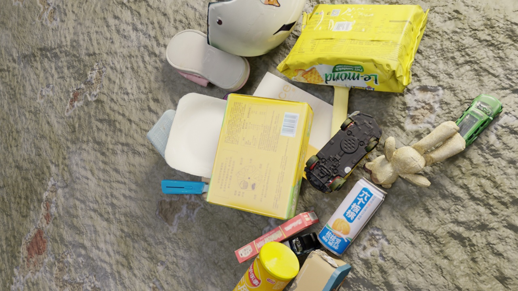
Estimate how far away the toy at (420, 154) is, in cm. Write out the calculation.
Opposite edges: (365, 170), (465, 142)
Physical span: about 16.8 cm
Span in pixels = sqrt((465 - 365)^2 + (170 - 142)^2) = 104 px
Focal length: about 370 px
Distance = focal length * physical span / span in pixels = 370 * 16.8 / 104 = 59.8 cm
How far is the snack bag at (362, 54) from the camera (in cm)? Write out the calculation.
Opposite edges: (276, 67), (410, 81)
Physical span: about 24.2 cm
Span in pixels = sqrt((410 - 276)^2 + (81 - 67)^2) = 135 px
Distance = focal length * physical span / span in pixels = 370 * 24.2 / 135 = 66.3 cm
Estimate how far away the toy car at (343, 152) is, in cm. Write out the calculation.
Opposite edges: (374, 119), (312, 186)
Physical span: about 15.5 cm
Span in pixels = sqrt((374 - 312)^2 + (186 - 119)^2) = 91 px
Distance = focal length * physical span / span in pixels = 370 * 15.5 / 91 = 63.0 cm
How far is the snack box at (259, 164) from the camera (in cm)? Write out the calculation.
Opposite edges: (273, 99), (249, 212)
Physical span: about 21.5 cm
Span in pixels = sqrt((273 - 249)^2 + (212 - 99)^2) = 116 px
Distance = focal length * physical span / span in pixels = 370 * 21.5 / 116 = 68.6 cm
